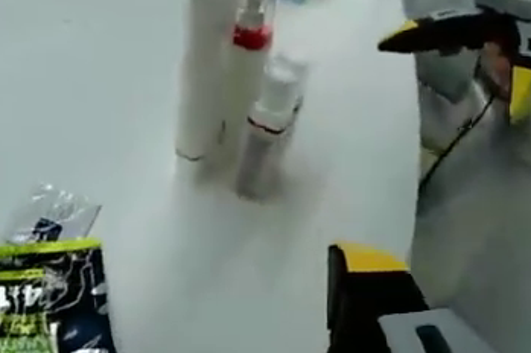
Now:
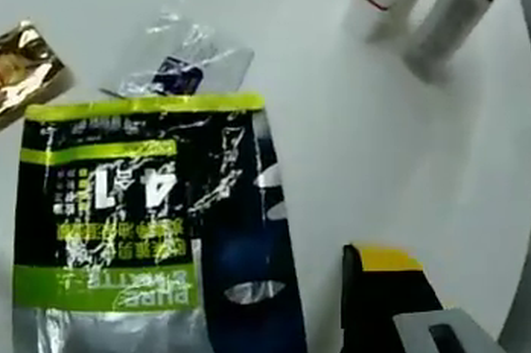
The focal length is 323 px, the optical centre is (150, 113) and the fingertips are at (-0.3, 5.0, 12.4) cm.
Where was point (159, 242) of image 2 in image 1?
[32, 325]
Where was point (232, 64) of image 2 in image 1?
[81, 219]
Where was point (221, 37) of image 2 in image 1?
[77, 200]
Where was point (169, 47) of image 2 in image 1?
[43, 210]
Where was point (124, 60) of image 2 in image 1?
[16, 220]
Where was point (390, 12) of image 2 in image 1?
[202, 160]
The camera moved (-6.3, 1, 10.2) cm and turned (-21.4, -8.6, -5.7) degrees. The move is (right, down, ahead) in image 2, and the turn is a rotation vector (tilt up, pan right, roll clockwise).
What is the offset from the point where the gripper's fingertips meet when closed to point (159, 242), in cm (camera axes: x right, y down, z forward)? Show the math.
Same point in image 1: (32, 325)
Lens distortion: too large to triangulate
Estimated depth ≈ 12.0 cm
Right of the camera ≈ 0.3 cm
Down from the camera ≈ 5.1 cm
From the fingertips = (right, down, depth) - fingertips = (0.3, 5.1, 12.0) - (-0.3, 5.0, 12.4) = (0.6, 0.1, -0.4) cm
Between the fingers? yes
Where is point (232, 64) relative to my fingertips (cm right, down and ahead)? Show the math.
Same point in image 1: (81, 219)
Lens distortion: small
Corrected for the turn = (81, 219) rotated by (21.4, 8.6, 5.7) degrees = (129, 89)
Disparity in x = 129 - 232 = -103 px
Pixels from centre = 129 - 150 = -21 px
Depth = (focal length · move right - pixels from centre · move ahead) / disparity = (323 · (-6.3) - (-21) · 10.2) / (-103) = (-2034.9 - (-214.2)) / (-103) = -1820.7 / (-103) = 17.7 cm
Right of the camera ≈ 4.6 cm
Down from the camera ≈ -2.8 cm
From the fingertips = (right, down, depth) - fingertips = (4.6, -2.8, 17.7) - (-0.3, 5.0, 12.4) = (4.9, -7.8, 5.3) cm
Between the fingers? no
